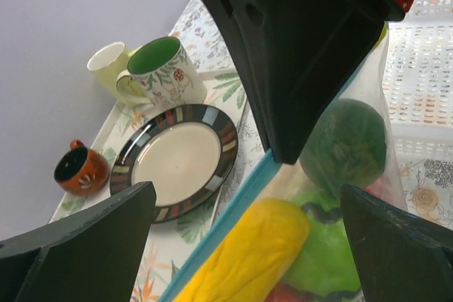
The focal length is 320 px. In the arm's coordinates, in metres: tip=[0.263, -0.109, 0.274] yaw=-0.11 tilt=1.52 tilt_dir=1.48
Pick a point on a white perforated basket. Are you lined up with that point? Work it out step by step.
White perforated basket: pixel (449, 75)
Going straight down, the gripper lands at: (277, 232)
Offset right in the picture ≈ 0.215 m
Offset up in the picture ≈ 0.290 m
Picture right, in the arm's axes = (cos(yaw), sin(yaw)) = (cos(-0.11), sin(-0.11)) = (0.994, -0.110)
Picture up, in the arm's axes = (-sin(yaw), cos(yaw)) = (0.110, 0.994)
Move = offset right * picture right + offset up * picture up = 0.215 * (0.994, -0.110) + 0.290 * (0.110, 0.994) = (0.246, 0.265) m
Goal = tip + move = (0.263, -0.109) + (0.246, 0.265) = (0.509, 0.156) m
Distance to move = sqrt(0.246^2 + 0.265^2) = 0.362 m
Lined up (within 0.02 m)? 0.362 >= 0.02, so no
